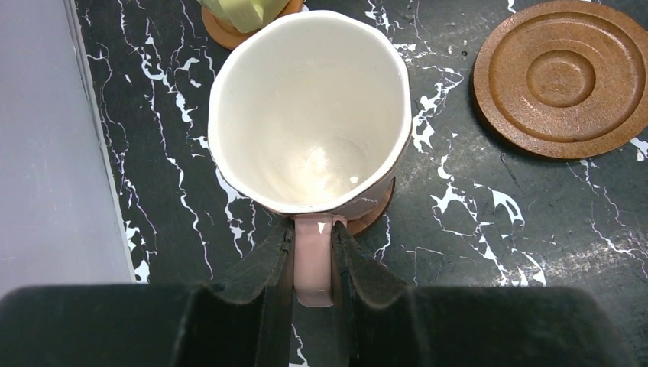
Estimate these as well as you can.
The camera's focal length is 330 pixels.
Looking at the point at [372, 280] and the point at [626, 43], the one further back is the point at [626, 43].
The photo places the point at [381, 118] at a depth of 146 mm.
By my estimate, the point at [251, 258] is 98 mm from the camera.
Of the point at [152, 90] and the point at [578, 69], the lower depth value goes to the point at [578, 69].
The actual distance between the point at [251, 258] and the point at [372, 280] is close to 37 mm.
The point at [218, 192] appears at a camera distance of 261 mm.
